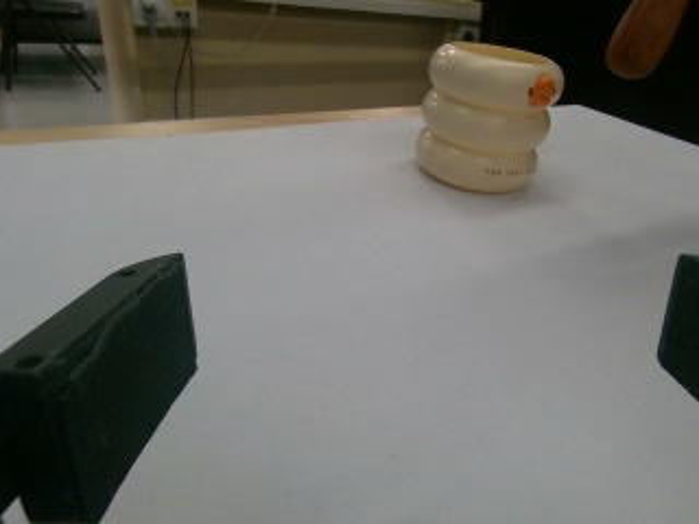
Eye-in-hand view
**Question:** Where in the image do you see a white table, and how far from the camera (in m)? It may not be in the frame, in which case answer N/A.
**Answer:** (350, 328), 0.221 meters

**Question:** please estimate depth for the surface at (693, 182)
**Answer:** 0.446 meters

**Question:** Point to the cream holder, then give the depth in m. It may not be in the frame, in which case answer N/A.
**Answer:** (486, 121), 0.339 meters

